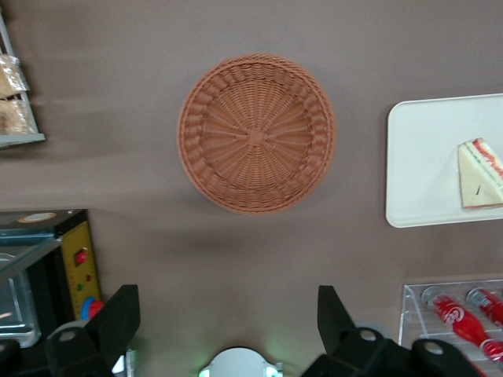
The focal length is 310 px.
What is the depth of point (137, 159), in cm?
62.2
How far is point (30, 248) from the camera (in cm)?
48.5
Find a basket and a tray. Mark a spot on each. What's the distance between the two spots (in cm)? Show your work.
Basket: pixel (257, 122), depth ≈ 60.0 cm
Tray: pixel (427, 129), depth ≈ 61.9 cm
Difference across the image ≈ 34.7 cm
Depth difference = 61.9 - 60.0 = 1.9 cm
Straight-line distance = √(difference across the image² + depth difference²) = √(34.7² + 1.9²) = 34.8 cm
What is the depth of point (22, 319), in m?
0.531
